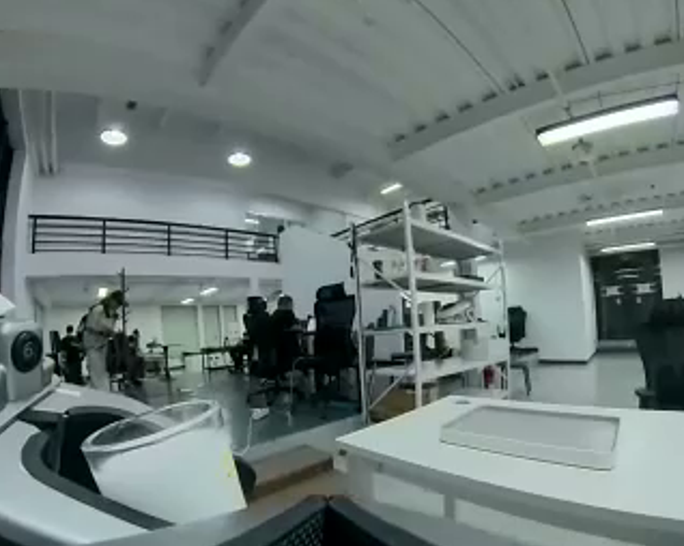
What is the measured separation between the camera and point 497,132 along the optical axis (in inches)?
106.24

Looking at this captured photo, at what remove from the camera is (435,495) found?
45.3 centimetres

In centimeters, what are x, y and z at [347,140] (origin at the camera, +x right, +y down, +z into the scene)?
(4.3, -105.7, 260.4)

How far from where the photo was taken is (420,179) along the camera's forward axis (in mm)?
3252

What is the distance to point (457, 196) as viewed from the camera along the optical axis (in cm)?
373.1

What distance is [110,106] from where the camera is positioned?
4.312m

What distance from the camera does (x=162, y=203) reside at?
626.6 centimetres

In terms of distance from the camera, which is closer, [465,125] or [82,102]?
[465,125]

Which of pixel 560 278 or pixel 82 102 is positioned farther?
pixel 560 278

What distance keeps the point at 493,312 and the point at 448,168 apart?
10.665 ft

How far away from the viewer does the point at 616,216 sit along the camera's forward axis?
12.005ft

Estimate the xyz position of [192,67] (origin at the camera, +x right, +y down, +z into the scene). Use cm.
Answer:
(-84.9, -123.8, 174.2)

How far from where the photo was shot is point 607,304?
4.902 meters

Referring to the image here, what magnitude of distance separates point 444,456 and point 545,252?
6.151 metres

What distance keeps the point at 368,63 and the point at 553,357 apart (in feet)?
18.376

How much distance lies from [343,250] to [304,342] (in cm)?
422.8

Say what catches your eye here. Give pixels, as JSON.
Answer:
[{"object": "cup", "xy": [173, 463]}]

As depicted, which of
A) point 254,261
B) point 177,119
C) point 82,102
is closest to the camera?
point 82,102
